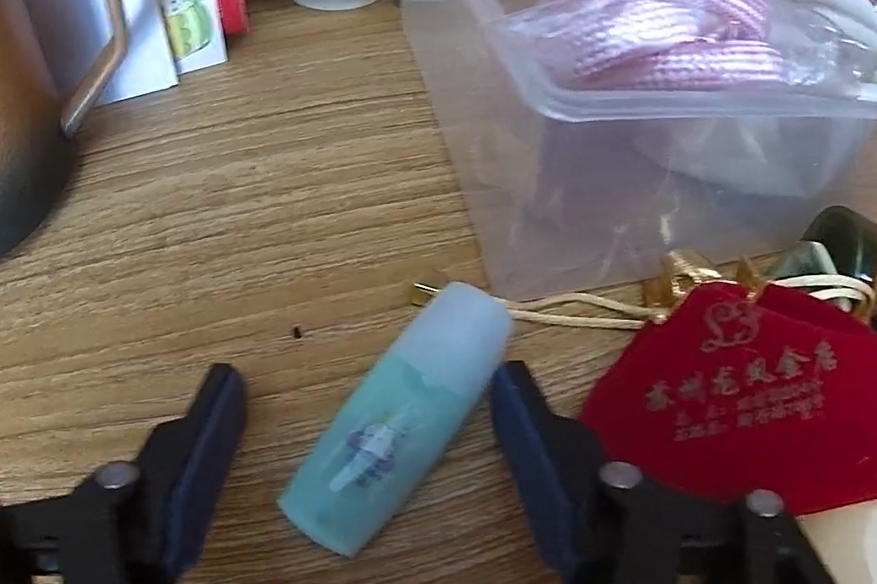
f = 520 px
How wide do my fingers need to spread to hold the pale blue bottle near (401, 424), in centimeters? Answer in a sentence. The breadth of the pale blue bottle near (401, 424) is about 2.4 cm.
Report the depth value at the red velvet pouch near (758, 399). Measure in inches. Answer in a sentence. The distance between the lens and the red velvet pouch near (758, 399) is 3.1 in.
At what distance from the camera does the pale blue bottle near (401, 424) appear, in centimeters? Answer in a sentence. The z-distance from the camera to the pale blue bottle near (401, 424) is 10.5 cm.
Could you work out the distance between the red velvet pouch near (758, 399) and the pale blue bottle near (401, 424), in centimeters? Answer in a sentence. The Euclidean distance from the red velvet pouch near (758, 399) to the pale blue bottle near (401, 424) measures 7.6 cm.
